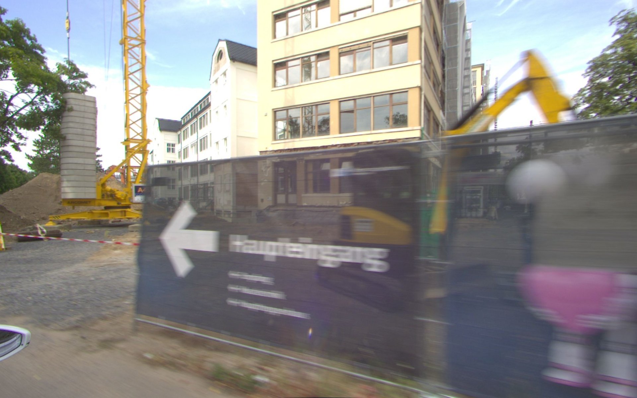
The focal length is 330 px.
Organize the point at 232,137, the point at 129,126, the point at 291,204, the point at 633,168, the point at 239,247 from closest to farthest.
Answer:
the point at 633,168 → the point at 291,204 → the point at 239,247 → the point at 129,126 → the point at 232,137

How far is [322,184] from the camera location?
287 cm

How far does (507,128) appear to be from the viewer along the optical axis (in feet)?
7.21

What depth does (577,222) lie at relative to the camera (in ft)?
6.53

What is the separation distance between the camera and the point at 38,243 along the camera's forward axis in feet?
38.8

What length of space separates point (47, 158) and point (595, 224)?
86.1 meters

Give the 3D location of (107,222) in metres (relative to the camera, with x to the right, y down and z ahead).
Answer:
(-13.15, 1.06, 20.30)

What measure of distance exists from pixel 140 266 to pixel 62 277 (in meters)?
1.58

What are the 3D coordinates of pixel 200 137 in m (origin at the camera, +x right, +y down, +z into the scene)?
(-22.28, -12.21, 61.29)

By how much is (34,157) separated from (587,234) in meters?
87.1

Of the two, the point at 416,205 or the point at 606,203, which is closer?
the point at 606,203

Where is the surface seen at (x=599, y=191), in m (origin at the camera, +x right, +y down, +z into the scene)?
(1.66, -0.08, 1.93)

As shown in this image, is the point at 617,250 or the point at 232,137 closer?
the point at 617,250

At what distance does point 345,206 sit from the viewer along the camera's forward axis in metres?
2.76

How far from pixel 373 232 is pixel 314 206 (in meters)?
0.60

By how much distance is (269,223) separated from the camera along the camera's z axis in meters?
3.08

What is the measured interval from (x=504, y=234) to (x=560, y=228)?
31 cm

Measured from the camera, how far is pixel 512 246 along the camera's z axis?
6.99 ft

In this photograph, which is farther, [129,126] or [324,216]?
[129,126]

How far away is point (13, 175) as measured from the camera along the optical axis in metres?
77.9

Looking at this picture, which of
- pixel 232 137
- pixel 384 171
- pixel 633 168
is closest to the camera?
pixel 633 168

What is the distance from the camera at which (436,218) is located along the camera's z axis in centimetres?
235

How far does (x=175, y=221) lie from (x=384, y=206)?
8.11ft
